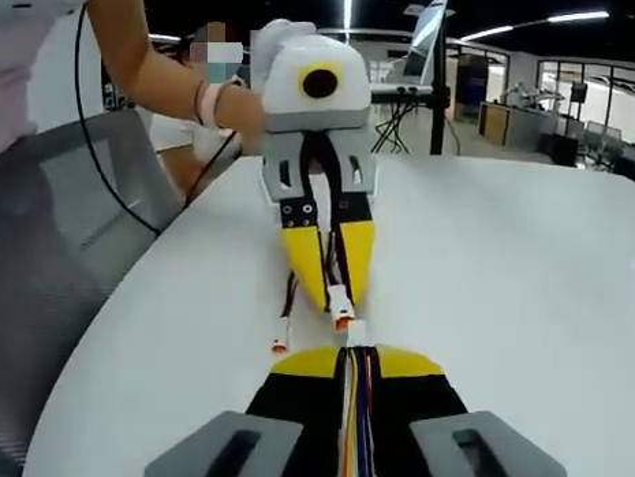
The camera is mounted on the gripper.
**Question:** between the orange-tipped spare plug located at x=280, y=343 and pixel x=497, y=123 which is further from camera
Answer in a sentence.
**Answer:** Looking at the orange-tipped spare plug located at x=280, y=343 and pixel x=497, y=123, the one further back is pixel x=497, y=123.

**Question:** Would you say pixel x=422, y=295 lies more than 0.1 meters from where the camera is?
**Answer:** yes

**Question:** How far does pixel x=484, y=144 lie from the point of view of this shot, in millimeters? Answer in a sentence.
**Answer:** Seen from the camera, pixel x=484, y=144 lies at a depth of 3968 millimeters.

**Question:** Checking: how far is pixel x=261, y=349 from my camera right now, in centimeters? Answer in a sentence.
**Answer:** The estimated depth of pixel x=261, y=349 from the camera is 18.2 centimeters.

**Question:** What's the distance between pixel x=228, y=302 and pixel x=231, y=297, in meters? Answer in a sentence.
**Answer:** The distance of pixel x=228, y=302 from pixel x=231, y=297 is about 0.006 meters.

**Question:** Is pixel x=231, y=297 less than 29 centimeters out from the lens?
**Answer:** yes

